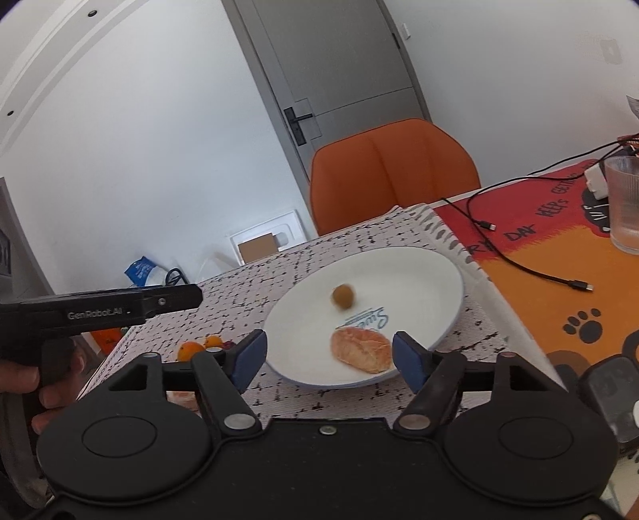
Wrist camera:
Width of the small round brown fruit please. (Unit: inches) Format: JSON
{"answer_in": 1.1}
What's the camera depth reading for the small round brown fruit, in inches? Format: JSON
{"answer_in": 13.2}
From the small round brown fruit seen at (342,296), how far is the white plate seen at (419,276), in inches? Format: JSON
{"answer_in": 3.5}
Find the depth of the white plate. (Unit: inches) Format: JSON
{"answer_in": 12.4}
